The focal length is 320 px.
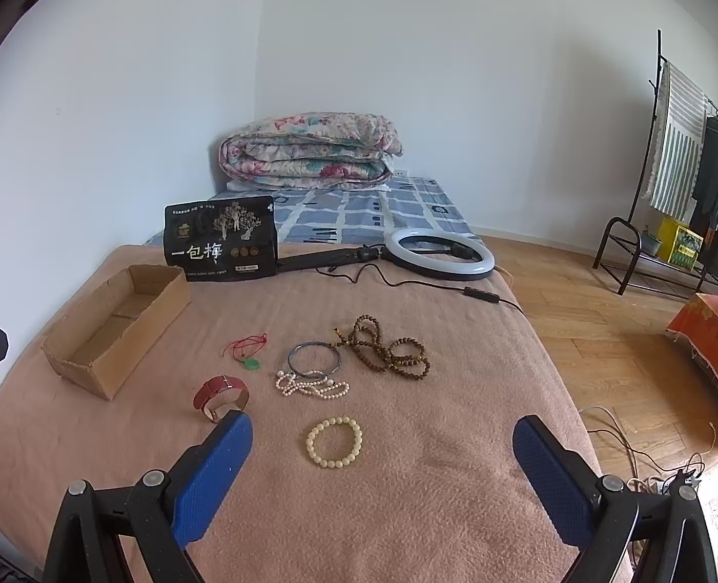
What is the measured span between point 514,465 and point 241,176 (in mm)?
1315

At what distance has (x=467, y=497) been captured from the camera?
9.51 inches

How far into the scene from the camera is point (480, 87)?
135.9cm

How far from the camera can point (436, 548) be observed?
20.0 cm

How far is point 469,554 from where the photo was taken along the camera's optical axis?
7.61 inches

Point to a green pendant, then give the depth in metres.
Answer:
(247, 352), 0.412 metres

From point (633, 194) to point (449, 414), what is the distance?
2273mm

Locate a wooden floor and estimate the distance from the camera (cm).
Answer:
[607,334], 100.3 cm

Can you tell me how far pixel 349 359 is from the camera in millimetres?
409

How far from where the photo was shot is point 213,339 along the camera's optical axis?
1.414 feet

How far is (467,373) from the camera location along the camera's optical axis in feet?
1.277

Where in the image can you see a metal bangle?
(314,360)

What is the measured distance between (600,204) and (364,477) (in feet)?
7.180

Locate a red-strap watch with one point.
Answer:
[222, 394]

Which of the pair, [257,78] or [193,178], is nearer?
[193,178]

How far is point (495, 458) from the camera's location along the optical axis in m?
0.280

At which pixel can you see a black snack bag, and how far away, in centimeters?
(222, 245), 56.8 centimeters

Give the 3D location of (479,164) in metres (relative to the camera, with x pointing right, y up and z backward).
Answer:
(0.666, 0.734, -1.586)

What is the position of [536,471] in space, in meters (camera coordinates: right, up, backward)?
(0.056, -0.056, -0.076)

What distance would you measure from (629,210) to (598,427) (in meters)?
1.793

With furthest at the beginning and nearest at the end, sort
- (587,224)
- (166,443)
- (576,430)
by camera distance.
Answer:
(587,224) → (576,430) → (166,443)

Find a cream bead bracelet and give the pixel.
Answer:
(335, 442)

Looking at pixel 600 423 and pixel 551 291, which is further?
pixel 551 291
